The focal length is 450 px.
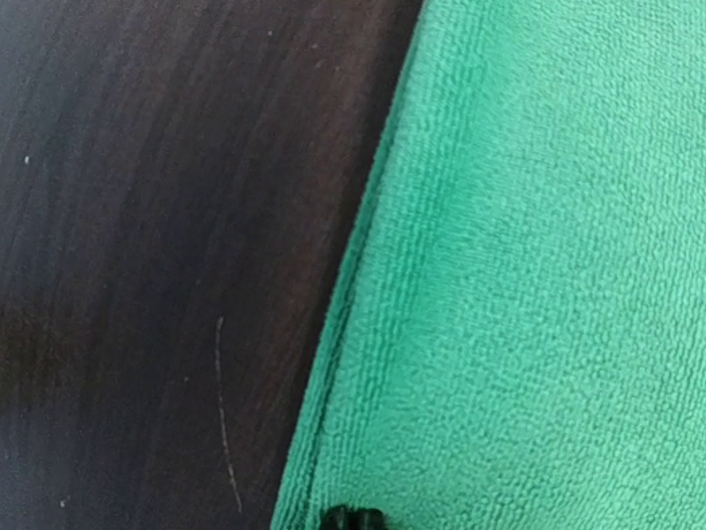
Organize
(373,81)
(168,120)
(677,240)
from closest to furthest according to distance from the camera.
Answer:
(677,240)
(373,81)
(168,120)

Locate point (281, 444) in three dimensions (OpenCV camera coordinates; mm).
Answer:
(-18, 45, 106)

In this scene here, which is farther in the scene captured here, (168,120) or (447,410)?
(168,120)

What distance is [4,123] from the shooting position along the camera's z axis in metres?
0.164

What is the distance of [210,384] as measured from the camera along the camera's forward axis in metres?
0.114

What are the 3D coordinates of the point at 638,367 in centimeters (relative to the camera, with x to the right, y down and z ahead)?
(5.0, 1.7, 6.7)

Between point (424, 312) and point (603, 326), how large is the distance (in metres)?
0.032

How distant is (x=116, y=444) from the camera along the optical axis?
128mm

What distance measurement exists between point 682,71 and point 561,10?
2.6cm

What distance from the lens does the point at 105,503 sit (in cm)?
13.1

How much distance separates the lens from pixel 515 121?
0.247ft

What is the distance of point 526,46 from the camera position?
0.075m

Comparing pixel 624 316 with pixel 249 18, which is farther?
pixel 249 18

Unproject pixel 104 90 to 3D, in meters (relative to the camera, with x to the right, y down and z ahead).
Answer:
(-0.087, -0.063, 0.135)

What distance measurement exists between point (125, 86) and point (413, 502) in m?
0.147

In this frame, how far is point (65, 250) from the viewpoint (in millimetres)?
139

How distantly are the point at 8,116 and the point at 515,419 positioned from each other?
0.232 meters

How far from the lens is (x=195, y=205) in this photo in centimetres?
11.7

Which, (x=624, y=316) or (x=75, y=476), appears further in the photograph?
(x=75, y=476)

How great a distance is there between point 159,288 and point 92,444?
6.8cm

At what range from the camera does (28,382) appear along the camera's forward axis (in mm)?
148

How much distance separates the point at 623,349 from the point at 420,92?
2.28 inches

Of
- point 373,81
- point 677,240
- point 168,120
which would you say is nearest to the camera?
point 677,240
